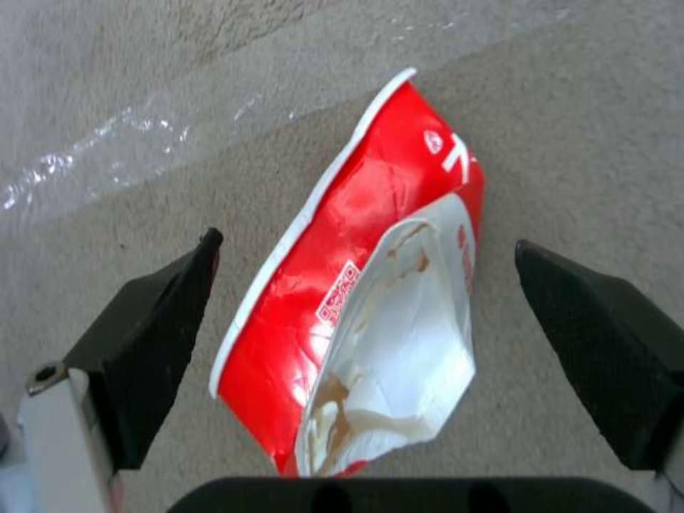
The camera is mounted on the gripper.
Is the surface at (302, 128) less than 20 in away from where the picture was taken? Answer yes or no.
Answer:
Yes.
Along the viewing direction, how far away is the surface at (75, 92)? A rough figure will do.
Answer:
The surface at (75, 92) appears at a camera distance of 9 in.
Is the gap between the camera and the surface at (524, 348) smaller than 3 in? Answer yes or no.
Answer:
No.
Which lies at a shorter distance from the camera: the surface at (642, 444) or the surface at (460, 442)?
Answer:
Of the surface at (642, 444) and the surface at (460, 442), nearest the camera position is the surface at (642, 444).
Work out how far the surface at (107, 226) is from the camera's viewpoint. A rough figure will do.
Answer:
From the viewpoint of this photo, the surface at (107, 226) is 8 in away.
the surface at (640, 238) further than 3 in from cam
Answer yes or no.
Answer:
Yes.
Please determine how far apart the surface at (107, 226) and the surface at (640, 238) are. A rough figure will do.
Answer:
The segment joining the surface at (107, 226) and the surface at (640, 238) has a length of 11 in.
